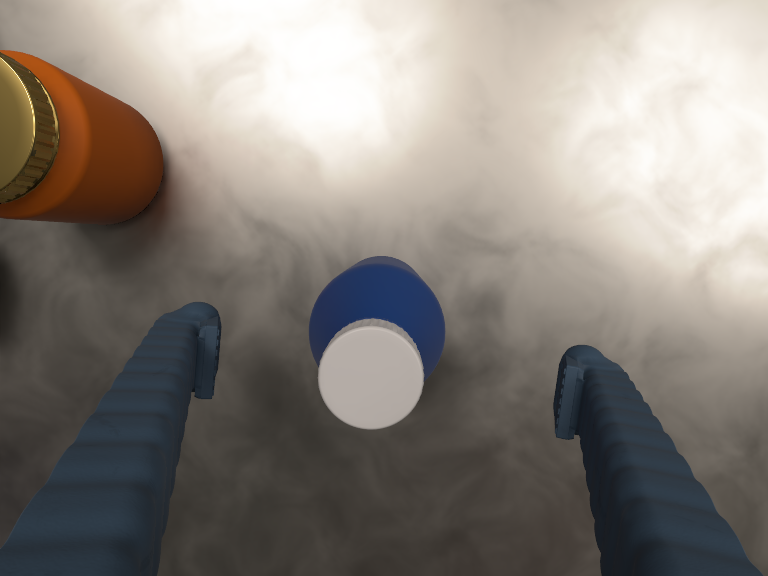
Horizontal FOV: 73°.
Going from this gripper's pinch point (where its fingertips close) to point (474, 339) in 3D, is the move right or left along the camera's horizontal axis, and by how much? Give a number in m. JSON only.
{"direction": "right", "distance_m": 0.065}

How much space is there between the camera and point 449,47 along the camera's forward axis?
366mm

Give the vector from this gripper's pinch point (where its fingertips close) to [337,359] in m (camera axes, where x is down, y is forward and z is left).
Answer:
(-0.021, -0.137, 0.017)

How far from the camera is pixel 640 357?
384mm

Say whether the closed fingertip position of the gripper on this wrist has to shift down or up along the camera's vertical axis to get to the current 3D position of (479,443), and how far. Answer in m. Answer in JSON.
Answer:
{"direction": "down", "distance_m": 0.074}

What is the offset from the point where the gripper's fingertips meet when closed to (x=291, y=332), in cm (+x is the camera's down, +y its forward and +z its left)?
(-1.0, 8.6, 7.1)

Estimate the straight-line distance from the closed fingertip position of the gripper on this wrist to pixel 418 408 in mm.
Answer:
104

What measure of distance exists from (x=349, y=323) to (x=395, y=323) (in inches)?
0.63

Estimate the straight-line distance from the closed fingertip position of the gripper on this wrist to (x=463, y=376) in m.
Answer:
0.107

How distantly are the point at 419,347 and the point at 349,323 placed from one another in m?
0.038

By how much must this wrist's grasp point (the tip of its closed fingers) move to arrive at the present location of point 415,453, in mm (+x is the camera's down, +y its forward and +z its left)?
(82, 93, -22)

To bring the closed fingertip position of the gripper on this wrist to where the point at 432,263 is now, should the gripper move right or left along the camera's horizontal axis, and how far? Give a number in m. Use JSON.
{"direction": "right", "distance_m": 0.033}

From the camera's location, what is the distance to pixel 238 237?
380 mm

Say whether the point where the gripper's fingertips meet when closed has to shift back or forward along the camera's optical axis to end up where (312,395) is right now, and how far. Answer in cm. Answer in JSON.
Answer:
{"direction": "forward", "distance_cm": 9.0}

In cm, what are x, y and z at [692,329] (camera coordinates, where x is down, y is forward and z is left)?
(3.1, 38.2, -22.8)

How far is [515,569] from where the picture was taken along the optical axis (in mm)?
400

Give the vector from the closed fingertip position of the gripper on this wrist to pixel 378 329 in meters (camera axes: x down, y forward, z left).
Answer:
(-0.031, -0.138, 0.004)

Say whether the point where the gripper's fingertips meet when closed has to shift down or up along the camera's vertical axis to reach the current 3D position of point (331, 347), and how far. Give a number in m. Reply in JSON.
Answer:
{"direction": "up", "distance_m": 0.025}

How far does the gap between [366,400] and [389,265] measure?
0.092 metres

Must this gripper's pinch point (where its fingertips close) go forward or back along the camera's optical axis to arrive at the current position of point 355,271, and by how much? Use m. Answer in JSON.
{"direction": "back", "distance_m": 0.062}
